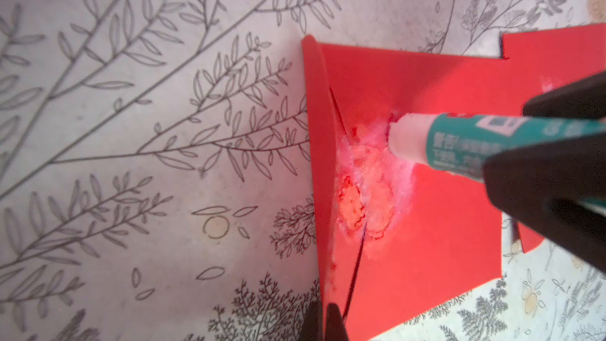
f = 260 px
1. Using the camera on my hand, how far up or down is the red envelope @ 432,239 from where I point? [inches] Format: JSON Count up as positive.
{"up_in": 0.4}
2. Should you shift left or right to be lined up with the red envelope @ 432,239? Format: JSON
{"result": "right"}
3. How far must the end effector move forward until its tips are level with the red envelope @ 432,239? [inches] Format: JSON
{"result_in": 1.0}
